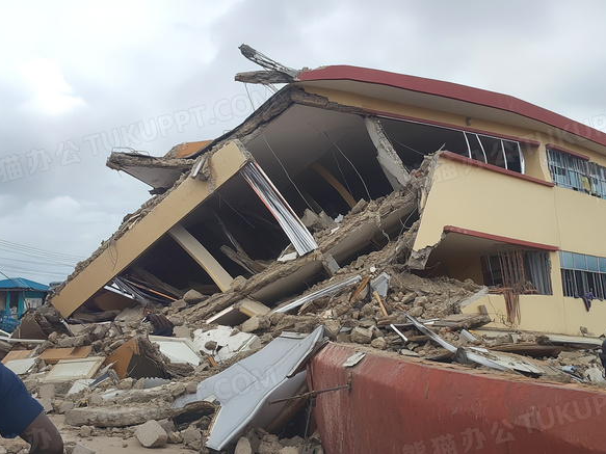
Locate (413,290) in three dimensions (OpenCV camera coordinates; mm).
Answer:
(1917, 1101, 9597)

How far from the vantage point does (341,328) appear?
7.09m

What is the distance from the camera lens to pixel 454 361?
5265 millimetres

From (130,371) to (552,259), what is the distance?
370 inches

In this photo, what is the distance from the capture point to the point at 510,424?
7.31 feet

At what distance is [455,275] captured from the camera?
13558mm

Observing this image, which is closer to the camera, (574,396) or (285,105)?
(574,396)

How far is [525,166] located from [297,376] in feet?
32.4

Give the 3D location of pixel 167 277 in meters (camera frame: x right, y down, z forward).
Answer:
(-3.36, 1.27, 14.05)

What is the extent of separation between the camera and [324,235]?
35.0 feet

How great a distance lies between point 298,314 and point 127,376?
288 cm

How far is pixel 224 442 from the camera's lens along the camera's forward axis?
4608mm

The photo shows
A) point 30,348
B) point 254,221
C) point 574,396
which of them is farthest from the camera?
point 254,221

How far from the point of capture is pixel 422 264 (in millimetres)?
9806

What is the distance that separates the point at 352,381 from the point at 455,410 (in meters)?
1.41

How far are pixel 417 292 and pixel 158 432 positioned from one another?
558cm

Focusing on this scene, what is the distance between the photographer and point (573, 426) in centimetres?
196

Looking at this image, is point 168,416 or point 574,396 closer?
point 574,396

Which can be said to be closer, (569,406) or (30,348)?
(569,406)

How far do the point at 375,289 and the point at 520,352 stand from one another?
112 inches

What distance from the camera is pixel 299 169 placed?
14.2 m

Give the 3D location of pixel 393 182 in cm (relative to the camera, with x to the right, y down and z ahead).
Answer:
(188, -93, 1148)

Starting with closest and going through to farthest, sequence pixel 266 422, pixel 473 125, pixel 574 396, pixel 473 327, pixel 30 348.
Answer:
pixel 574 396, pixel 266 422, pixel 473 327, pixel 30 348, pixel 473 125
